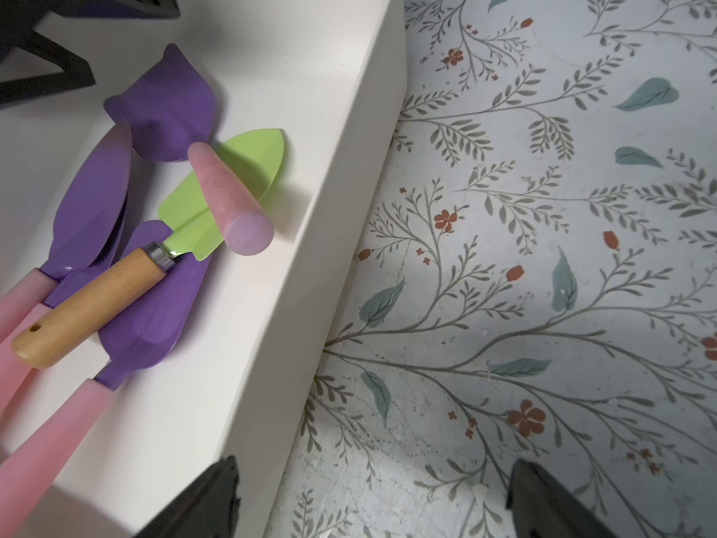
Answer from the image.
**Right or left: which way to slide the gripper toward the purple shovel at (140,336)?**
Left

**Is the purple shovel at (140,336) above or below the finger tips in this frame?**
Above

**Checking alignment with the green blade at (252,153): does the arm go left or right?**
Left

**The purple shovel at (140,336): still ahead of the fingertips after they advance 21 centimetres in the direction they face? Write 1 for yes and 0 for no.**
0

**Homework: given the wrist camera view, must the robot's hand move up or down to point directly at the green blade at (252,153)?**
Up

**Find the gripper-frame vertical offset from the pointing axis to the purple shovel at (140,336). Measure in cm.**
Down: 2.4 centimetres

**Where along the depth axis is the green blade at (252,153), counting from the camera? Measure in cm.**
22.3 centimetres

